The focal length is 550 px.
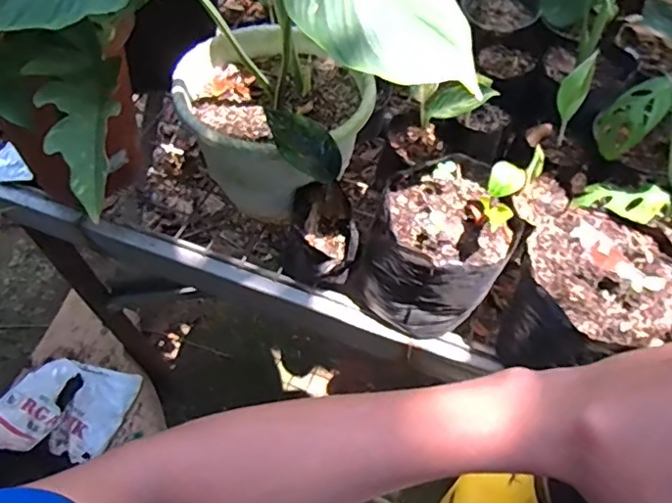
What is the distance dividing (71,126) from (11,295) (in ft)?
4.115

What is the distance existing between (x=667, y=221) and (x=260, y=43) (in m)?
0.533

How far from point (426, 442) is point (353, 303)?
41.9cm

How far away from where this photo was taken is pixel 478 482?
1.307 feet

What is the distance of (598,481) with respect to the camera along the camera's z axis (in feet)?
0.727

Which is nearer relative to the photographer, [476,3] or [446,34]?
[446,34]

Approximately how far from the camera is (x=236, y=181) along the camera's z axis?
628 millimetres

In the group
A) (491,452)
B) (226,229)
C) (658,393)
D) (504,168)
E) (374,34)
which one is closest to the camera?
(658,393)

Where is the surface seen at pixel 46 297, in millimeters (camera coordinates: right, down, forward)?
(-793, 125, 1502)

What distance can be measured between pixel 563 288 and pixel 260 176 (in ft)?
1.105

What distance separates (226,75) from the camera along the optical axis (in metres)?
0.702

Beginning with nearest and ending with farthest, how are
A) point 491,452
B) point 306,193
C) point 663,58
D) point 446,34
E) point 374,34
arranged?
point 491,452 → point 374,34 → point 446,34 → point 306,193 → point 663,58

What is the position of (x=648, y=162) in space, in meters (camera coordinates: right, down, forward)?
(0.401, -0.114, 0.702)

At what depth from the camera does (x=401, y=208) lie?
584 mm

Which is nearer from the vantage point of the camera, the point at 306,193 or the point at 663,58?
the point at 306,193

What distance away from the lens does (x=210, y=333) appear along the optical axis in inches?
57.83

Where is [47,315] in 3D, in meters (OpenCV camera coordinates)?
(-0.780, 0.174, 1.483)

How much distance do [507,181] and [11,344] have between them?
4.600 feet

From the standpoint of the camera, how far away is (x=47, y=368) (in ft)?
4.547

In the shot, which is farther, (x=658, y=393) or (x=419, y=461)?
(x=419, y=461)

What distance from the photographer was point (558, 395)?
24.0 cm

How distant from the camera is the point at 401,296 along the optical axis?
59.6cm

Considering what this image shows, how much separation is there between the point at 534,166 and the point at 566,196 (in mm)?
77
